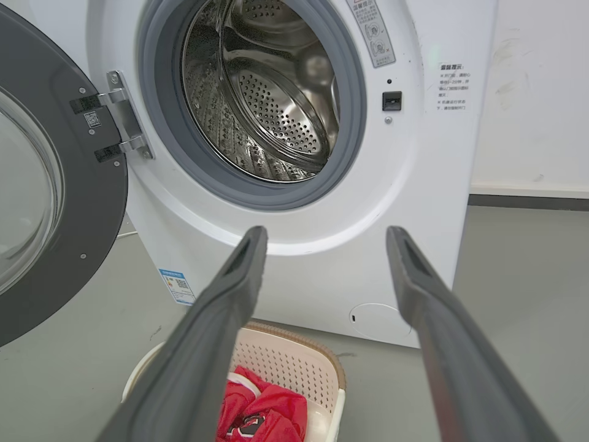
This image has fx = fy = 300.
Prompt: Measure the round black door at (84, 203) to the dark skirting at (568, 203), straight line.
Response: Around 1216 mm.

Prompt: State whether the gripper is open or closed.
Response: It is open.

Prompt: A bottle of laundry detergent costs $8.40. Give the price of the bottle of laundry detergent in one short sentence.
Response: The bottle of laundry detergent costs $8.40.

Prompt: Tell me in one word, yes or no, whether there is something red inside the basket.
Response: Yes

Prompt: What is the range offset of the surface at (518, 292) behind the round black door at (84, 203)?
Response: Estimated 188 mm.

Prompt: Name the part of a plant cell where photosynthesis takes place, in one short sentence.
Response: Photosynthesis takes place in the chloroplasts.

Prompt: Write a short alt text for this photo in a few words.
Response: Gripper facing an open front-loading washing machine

